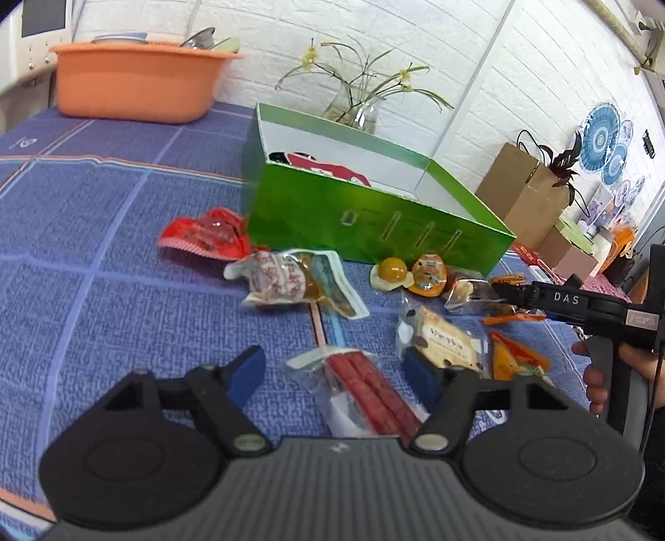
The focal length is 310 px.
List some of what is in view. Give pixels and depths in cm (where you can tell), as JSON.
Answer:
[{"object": "red wrapper", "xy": [204, 235], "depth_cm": 19.3}, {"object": "cracker pack", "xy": [447, 341], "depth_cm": 21.4}, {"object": "orange pouch", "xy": [518, 355]}, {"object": "green box", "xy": [374, 217], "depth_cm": 23.6}, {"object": "yellow jelly cup", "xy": [393, 271], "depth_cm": 25.0}, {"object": "brown meat pack", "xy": [291, 279], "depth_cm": 18.1}]

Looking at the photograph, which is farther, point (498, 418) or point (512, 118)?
point (512, 118)

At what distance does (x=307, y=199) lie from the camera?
210mm

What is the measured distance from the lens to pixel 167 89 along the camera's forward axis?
1.015 ft

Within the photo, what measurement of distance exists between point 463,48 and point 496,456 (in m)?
0.821

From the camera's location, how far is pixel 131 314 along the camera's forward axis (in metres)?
0.143

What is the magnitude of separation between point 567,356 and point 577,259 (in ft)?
2.477

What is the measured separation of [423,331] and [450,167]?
2.365 feet

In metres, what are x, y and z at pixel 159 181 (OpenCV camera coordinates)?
(-0.172, -0.089, 0.244)

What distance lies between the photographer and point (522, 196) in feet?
2.363

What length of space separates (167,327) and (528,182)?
0.853 m

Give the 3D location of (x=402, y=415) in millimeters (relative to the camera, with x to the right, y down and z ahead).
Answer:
(27, 64, 131)

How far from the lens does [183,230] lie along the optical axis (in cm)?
18.9

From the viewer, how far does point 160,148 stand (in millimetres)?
294

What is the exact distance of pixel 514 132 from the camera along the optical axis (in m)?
0.743

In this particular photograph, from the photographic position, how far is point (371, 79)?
586mm

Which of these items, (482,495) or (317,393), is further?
(317,393)

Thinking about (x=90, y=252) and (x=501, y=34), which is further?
(x=501, y=34)
